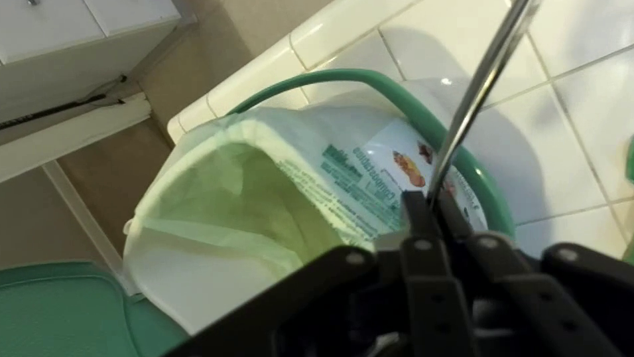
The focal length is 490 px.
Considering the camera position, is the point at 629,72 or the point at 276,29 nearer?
the point at 629,72

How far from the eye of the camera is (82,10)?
60.49 inches

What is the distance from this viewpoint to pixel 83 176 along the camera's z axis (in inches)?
122.88

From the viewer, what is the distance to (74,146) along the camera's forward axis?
201.7cm

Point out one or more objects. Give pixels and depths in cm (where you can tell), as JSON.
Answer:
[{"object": "silver spoon", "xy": [503, 45]}, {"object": "lid", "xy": [28, 333], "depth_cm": 31.8}]

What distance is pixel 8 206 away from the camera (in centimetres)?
288.3

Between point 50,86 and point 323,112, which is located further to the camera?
point 50,86

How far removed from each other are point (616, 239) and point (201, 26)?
71.76 inches

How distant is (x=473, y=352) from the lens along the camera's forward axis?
0.262 ft

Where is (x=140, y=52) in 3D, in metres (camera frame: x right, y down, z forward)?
(-0.695, -0.498, 1.949)

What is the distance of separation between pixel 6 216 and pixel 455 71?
3.091 m

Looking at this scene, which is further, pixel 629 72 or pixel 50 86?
pixel 50 86

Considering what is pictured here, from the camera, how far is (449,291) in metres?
0.099

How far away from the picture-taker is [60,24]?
147.1 centimetres

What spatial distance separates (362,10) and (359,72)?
12.3 centimetres

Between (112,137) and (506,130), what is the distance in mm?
2629

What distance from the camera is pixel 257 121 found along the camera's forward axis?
10.53 inches

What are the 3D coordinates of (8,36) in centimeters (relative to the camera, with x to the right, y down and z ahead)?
(-83.3, -38.5, 135.4)
